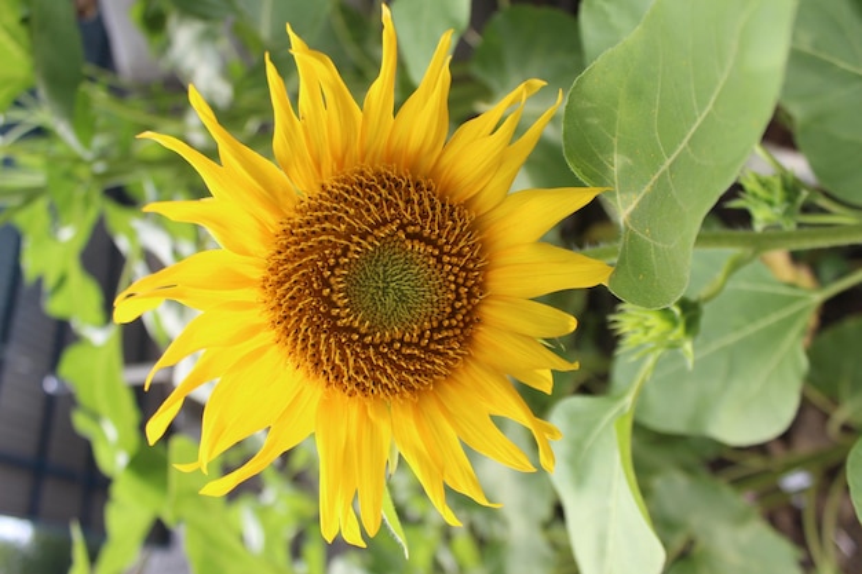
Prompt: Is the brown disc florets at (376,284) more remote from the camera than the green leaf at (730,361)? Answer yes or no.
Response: no

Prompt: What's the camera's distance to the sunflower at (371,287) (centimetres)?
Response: 35.0 cm

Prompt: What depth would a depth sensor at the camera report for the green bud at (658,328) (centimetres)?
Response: 36.1 cm

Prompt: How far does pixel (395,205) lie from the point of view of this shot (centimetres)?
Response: 34.4 cm

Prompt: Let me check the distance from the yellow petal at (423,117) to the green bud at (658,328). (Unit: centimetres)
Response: 9.7 cm

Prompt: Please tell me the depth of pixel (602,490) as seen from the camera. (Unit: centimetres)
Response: 38.9 cm

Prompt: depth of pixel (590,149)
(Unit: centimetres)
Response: 31.1 cm

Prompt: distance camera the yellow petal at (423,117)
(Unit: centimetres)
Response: 32.9 cm

